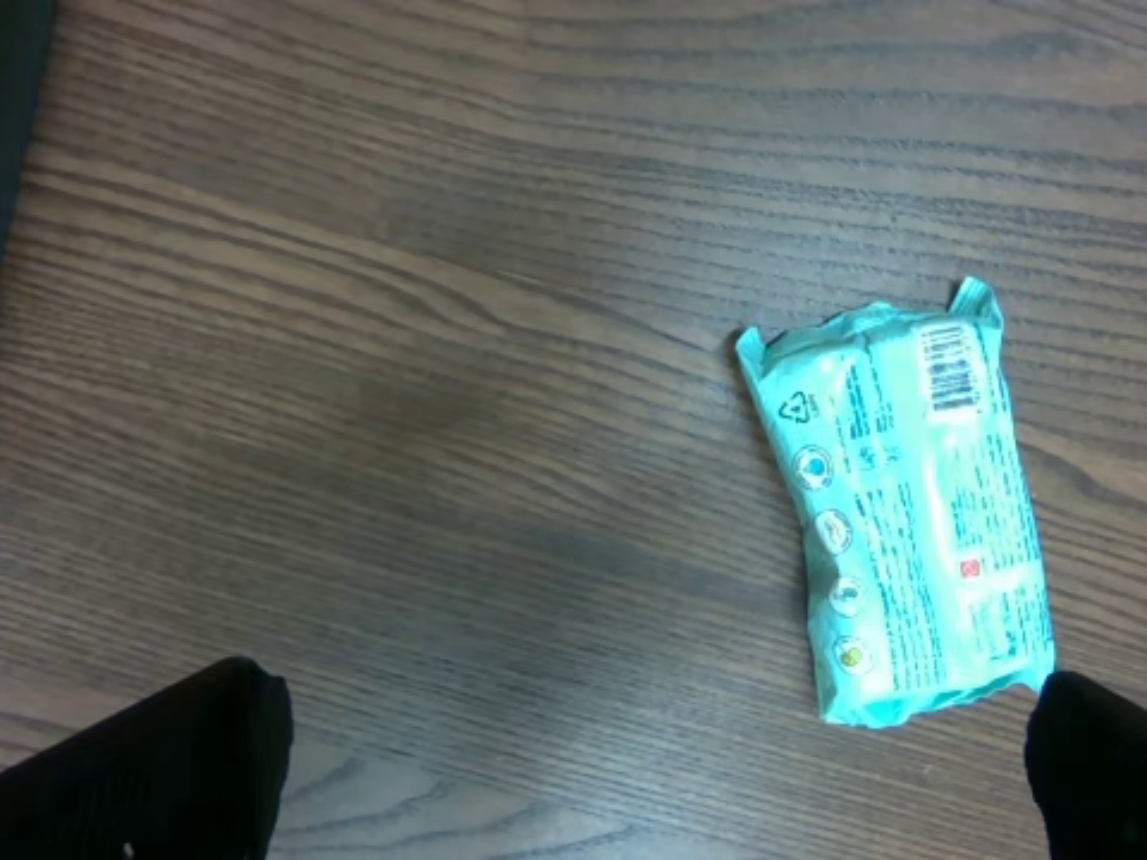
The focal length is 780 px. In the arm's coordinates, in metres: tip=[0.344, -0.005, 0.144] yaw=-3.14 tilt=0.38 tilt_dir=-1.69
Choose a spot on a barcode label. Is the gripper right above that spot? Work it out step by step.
Barcode label: at (949, 345)
Spot straight below the gripper: (625, 498)
Offset right in the image ≈ 0.093 m
Offset up in the image ≈ 0.049 m
Image right, in the arm's axes = (cos(yaw), sin(yaw)) = (cos(-3.14), sin(-3.14)) = (-1.000, -0.002)
Image up, in the arm's axes = (-sin(yaw), cos(yaw)) = (0.002, -1.000)
Move = offset right × image right + offset up × image up = 0.093 × (-1.000, -0.002) + 0.049 × (0.002, -1.000) = (-0.093, -0.049) m
New position = tip + move = (0.344, -0.005) + (-0.093, -0.049) = (0.251, -0.054) m
Length of the move = √((-0.093)² + (-0.049)²) = 0.105 m
Lined up (within 0.02 m)? 0.105 ≥ 0.02, so no
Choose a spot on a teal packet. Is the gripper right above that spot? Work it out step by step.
Teal packet: at (880, 392)
Spot straight below the gripper: (625, 498)
Offset right in the image ≈ 0.072 m
Offset up in the image ≈ 0.035 m
Image right, in the arm's axes = (cos(yaw), sin(yaw)) = (cos(-3.14), sin(-3.14)) = (-1.000, -0.002)
Image up, in the arm's axes = (-sin(yaw), cos(yaw)) = (0.002, -1.000)
Move = offset right × image right + offset up × image up = 0.072 × (-1.000, -0.002) + 0.035 × (0.002, -1.000) = (-0.072, -0.035) m
New position = tip + move = (0.344, -0.005) + (-0.072, -0.035) = (0.272, -0.040) m
Length of the move = √((-0.072)² + (-0.035)²) = 0.080 m
Lined up (within 0.02 m)? 0.080 ≥ 0.02, so no
